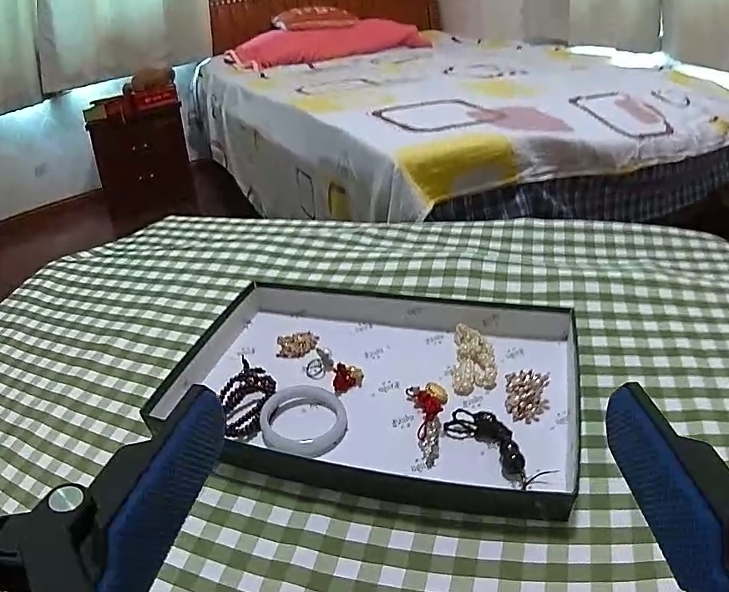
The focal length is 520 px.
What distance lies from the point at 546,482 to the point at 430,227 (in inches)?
18.04

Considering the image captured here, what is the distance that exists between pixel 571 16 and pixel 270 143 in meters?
1.41

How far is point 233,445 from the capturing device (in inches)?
13.95

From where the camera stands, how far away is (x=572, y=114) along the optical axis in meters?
1.01

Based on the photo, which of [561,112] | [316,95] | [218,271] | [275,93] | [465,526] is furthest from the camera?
[275,93]

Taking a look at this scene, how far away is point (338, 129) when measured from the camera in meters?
0.93

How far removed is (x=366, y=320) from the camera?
517 millimetres

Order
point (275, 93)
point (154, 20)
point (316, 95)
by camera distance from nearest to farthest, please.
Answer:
point (316, 95)
point (275, 93)
point (154, 20)

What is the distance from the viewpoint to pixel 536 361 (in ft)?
1.44

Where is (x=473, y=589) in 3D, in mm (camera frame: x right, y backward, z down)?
(61, -271, 180)

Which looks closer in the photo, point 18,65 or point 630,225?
point 630,225

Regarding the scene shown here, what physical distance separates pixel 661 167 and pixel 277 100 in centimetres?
98.8

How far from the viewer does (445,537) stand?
12.15 inches

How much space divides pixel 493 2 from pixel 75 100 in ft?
7.35

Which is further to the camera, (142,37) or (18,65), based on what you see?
(142,37)

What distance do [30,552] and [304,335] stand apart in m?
0.44

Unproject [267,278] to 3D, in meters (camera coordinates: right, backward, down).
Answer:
(-0.118, -0.620, -0.020)

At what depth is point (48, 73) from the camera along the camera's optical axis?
195.9 centimetres

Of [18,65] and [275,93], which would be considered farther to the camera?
[18,65]

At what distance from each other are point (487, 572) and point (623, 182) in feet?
3.04

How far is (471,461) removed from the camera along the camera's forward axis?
358mm

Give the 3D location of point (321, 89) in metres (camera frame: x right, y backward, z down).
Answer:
(-0.127, -1.350, -0.569)

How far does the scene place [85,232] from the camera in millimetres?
2147
